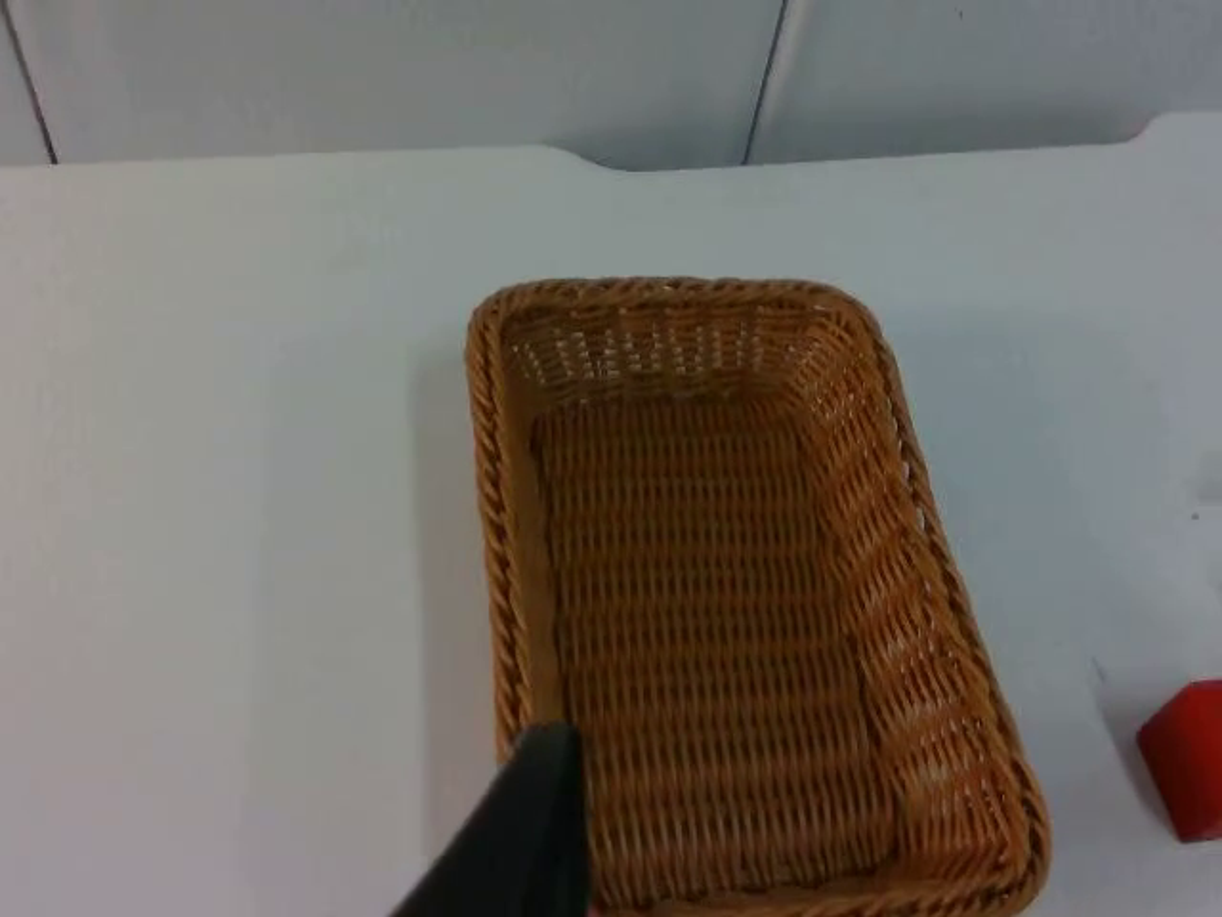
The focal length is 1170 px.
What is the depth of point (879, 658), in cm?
47.8
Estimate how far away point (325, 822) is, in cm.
43.4
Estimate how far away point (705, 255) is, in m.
0.644
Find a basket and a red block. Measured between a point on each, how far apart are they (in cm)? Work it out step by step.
Basket: pixel (728, 591), depth ≈ 49.9 cm
Red block: pixel (1180, 736), depth ≈ 46.7 cm
Difference across the image ≈ 18.3 cm
Depth difference = 49.9 - 46.7 = 3.2 cm
Straight-line distance = √(difference across the image² + depth difference²) = √(18.3² + 3.2²) = 18.6 cm
